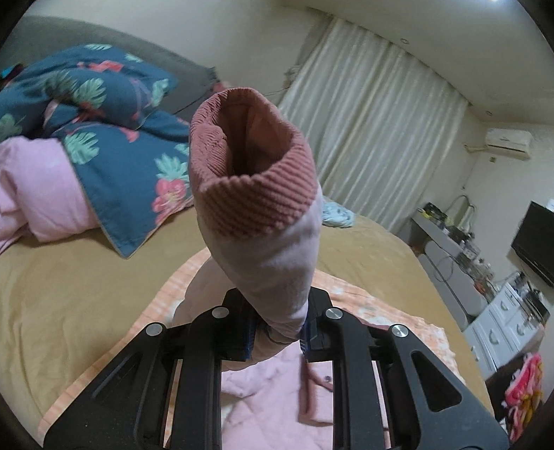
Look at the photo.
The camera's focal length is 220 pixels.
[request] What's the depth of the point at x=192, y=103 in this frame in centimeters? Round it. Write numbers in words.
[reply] one hundred forty-eight centimetres
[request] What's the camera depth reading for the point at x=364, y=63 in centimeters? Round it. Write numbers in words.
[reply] one hundred ninety-eight centimetres
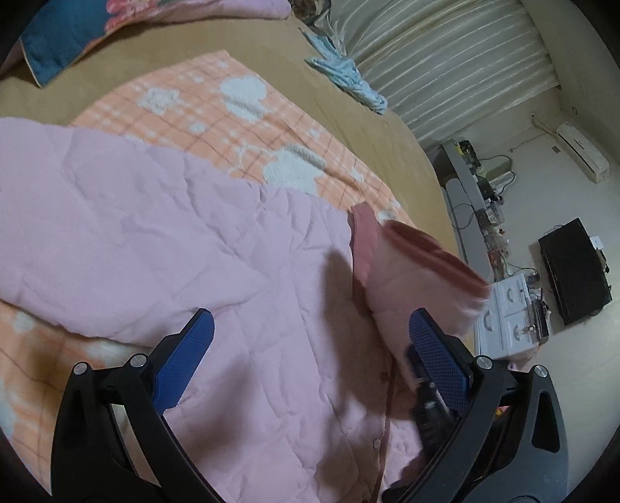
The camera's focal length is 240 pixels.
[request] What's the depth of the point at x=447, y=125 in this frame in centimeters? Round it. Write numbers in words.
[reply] two hundred fourteen centimetres
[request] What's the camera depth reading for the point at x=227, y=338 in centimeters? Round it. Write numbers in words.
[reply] seventeen centimetres
